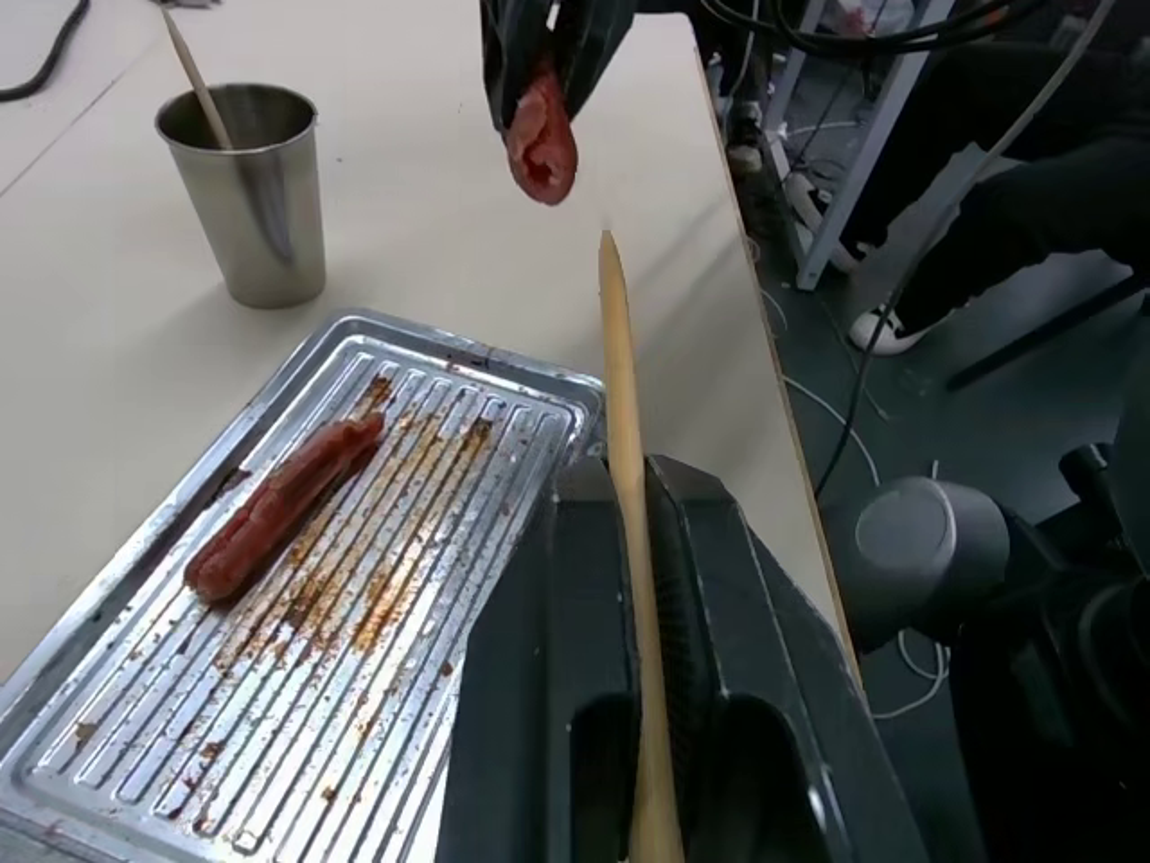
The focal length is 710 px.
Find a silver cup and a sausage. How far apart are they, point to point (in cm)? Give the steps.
Silver cup: pixel (241, 191), depth ≈ 29.6 cm
Sausage: pixel (541, 146), depth ≈ 17.2 cm
Offset across the image ≈ 13.2 cm
Depth offset = 29.6 - 17.2 = 12.4 cm
Distance = √(offset across the image² + depth offset²) = √(13.2² + 12.4²) = 18.1 cm
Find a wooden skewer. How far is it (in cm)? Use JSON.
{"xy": [622, 450], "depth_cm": 9.7}
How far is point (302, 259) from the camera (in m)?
0.33
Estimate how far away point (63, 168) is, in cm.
40.5
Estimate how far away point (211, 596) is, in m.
0.23
